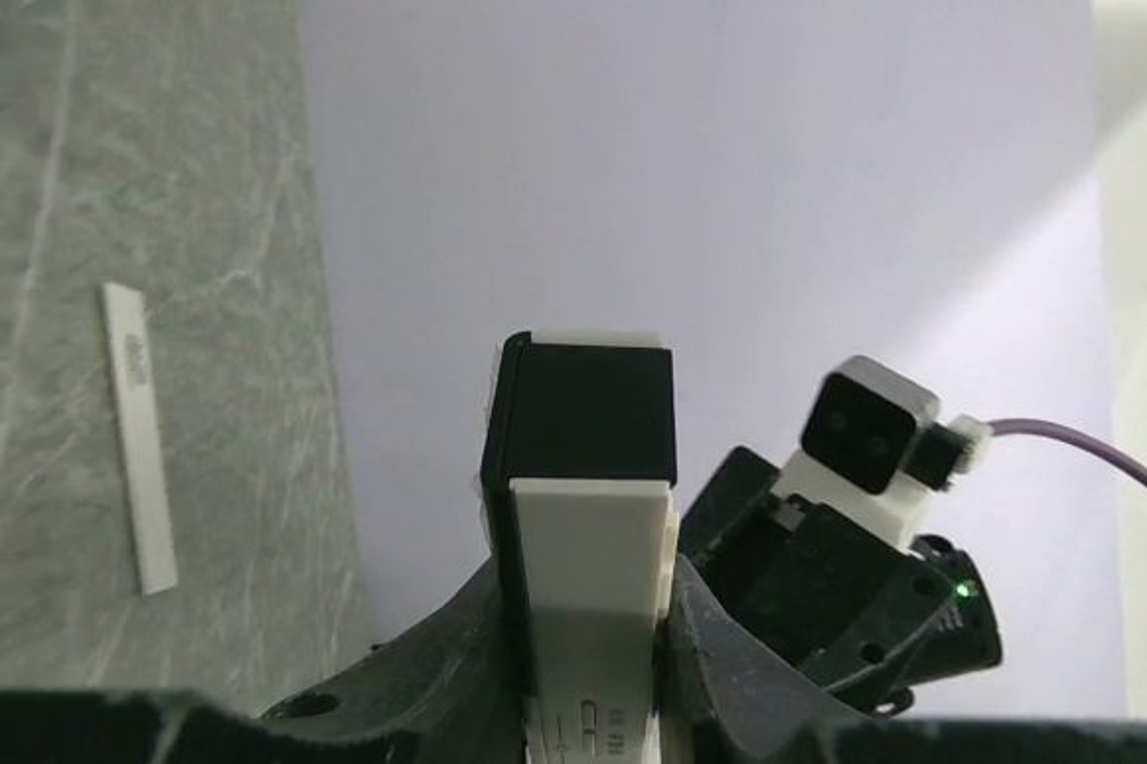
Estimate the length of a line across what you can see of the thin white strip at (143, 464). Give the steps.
Real span ≈ 15.0 cm
Opposite edges: (121, 287), (160, 589)
Apparent span = sqrt((160 - 121)^2 + (589 - 287)^2) = 305 px
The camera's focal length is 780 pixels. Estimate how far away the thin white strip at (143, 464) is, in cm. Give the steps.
Depth = focal length * real span / apparent span = 780 * 15.0 / 305 = 38.4 cm
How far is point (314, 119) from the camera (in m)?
0.784
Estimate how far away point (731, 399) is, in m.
0.813
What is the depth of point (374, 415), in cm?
78.6
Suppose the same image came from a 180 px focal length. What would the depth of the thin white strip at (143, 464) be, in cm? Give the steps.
Depth = focal length * real span / apparent span = 180 * 15.0 / 305 = 8.9 cm
